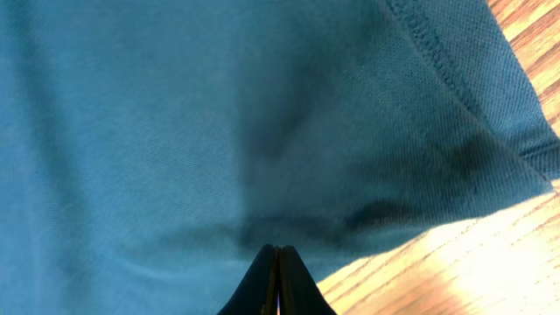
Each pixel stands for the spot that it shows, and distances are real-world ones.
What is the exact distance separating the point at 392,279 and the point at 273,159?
91 mm

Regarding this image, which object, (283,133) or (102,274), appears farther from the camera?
(102,274)

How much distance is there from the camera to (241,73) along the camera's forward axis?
0.108 m

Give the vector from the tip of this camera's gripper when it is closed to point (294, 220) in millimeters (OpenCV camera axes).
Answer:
(8, -6, 35)

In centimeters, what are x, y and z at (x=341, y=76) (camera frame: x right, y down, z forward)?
(2.4, -2.9, 10.4)

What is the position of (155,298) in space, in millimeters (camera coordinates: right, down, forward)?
(-72, 84, 167)

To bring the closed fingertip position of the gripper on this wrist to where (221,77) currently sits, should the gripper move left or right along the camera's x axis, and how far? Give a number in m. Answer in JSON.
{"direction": "left", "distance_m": 0.021}

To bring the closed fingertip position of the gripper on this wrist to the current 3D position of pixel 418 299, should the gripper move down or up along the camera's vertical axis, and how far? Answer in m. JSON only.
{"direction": "down", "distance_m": 0.042}

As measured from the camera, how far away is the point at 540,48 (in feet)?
0.315

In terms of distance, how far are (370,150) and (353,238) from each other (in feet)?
0.131

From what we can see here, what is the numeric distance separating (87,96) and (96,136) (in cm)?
1.8

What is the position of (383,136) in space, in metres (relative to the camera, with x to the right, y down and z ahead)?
(0.042, -0.008, 0.111)

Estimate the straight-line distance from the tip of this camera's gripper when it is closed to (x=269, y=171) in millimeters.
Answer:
41

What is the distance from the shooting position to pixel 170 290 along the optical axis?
0.162m

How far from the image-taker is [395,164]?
0.373ft

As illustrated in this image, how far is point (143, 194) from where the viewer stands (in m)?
0.137

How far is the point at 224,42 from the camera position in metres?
0.104

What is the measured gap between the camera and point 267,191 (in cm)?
12.8

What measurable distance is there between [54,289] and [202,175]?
0.127m

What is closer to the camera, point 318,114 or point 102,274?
point 318,114

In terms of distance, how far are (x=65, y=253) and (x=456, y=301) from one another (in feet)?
0.696

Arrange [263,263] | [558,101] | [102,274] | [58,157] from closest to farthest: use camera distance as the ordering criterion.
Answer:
[263,263] < [558,101] < [58,157] < [102,274]

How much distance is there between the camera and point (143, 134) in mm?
123

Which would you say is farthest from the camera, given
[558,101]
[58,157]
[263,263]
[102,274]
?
[102,274]

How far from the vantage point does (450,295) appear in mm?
147

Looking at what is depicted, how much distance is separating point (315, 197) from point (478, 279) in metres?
0.096
